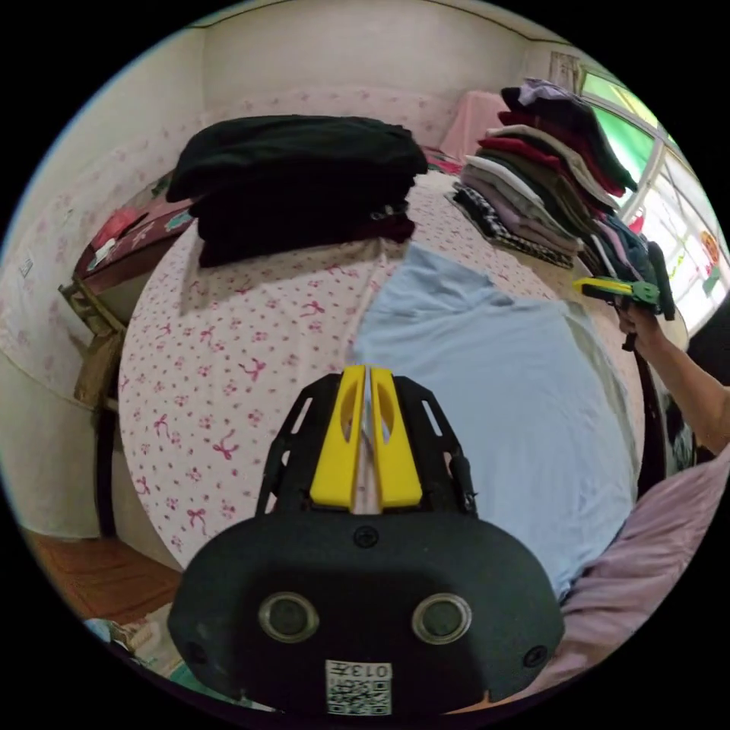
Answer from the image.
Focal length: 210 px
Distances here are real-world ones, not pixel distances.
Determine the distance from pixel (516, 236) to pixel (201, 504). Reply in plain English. Pixel (516, 236) and pixel (201, 504) are 26 inches apart.
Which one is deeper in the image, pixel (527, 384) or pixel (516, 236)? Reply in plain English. Comparing how far pixel (516, 236) and pixel (527, 384) are from the camera, the farther is pixel (516, 236).
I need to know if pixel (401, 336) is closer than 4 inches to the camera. no
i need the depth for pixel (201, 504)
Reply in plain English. The depth of pixel (201, 504) is 6 inches.
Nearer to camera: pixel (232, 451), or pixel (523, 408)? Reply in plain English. When pixel (232, 451) and pixel (523, 408) are compared by distance to the camera, the closer is pixel (232, 451).
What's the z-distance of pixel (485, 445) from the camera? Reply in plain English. In camera coordinates, pixel (485, 445) has a depth of 7 inches.
